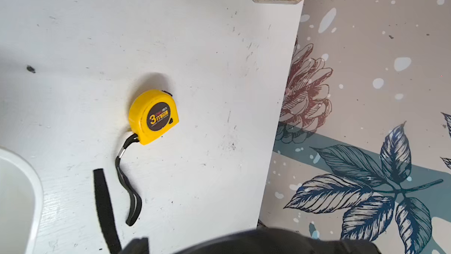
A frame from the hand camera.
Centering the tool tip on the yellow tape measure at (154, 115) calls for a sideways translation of 10.4 centimetres to the left.
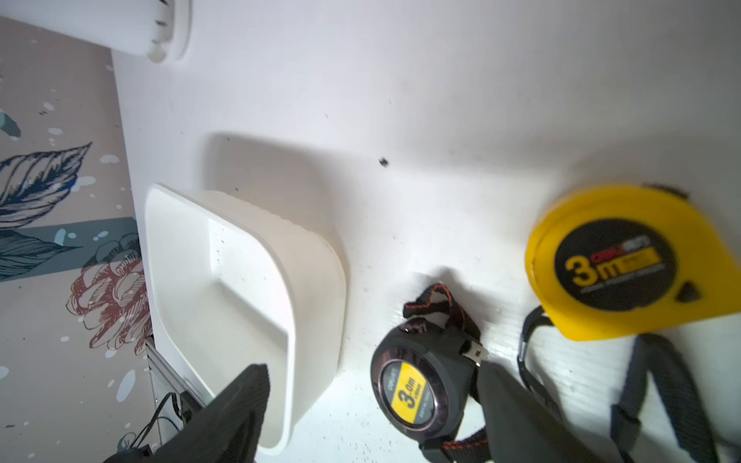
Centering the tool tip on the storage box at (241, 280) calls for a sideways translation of 15.2 centimetres to the left.
